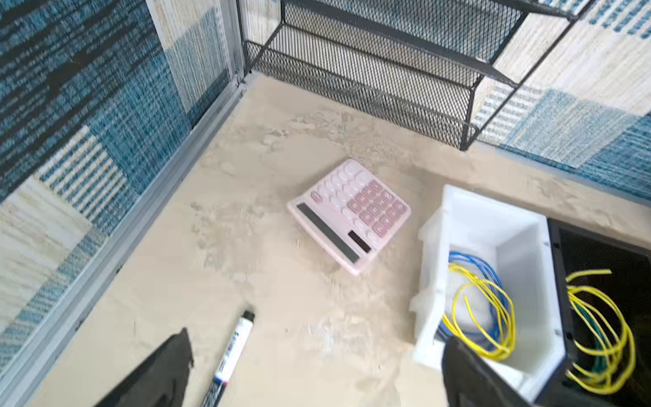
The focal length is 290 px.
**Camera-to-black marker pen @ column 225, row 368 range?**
29.2 centimetres

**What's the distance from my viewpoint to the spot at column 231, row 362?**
29.6 centimetres

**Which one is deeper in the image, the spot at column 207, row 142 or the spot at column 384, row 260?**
the spot at column 207, row 142

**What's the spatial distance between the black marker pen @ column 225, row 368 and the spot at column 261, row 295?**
7.7 centimetres

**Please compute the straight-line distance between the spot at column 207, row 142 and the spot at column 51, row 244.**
22.2 centimetres

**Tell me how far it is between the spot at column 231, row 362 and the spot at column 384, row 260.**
20.9 centimetres

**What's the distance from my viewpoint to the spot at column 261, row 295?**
34.2 centimetres

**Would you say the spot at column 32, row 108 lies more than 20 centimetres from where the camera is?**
yes

